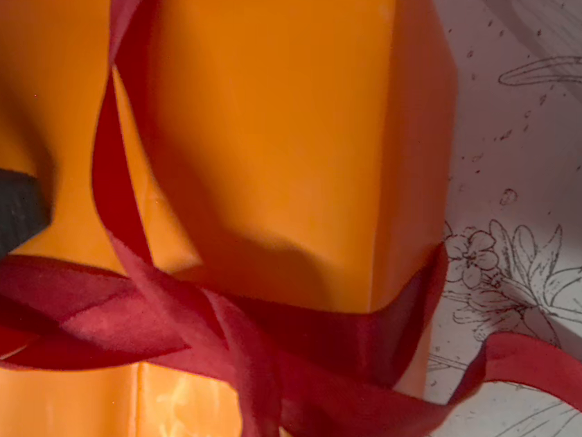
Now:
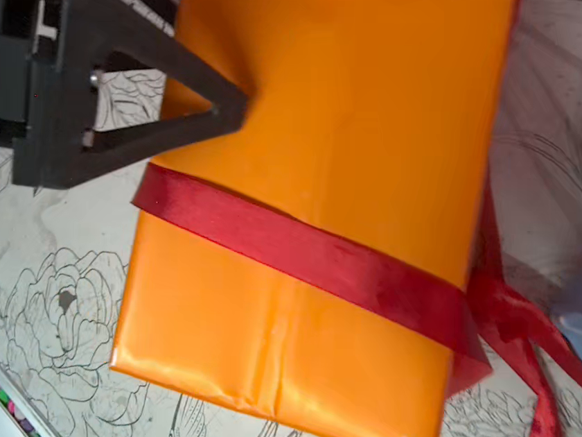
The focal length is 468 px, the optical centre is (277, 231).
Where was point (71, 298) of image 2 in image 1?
hidden
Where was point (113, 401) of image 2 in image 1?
out of view
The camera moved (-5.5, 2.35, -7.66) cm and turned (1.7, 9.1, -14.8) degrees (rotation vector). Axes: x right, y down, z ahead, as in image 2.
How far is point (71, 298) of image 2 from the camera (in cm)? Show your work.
Same point in image 1: hidden, so can't triangulate
Estimated depth ≈ 34.5 cm
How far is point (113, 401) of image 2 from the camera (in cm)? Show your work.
Same point in image 1: out of view, so can't triangulate
Estimated depth ≈ 33.0 cm
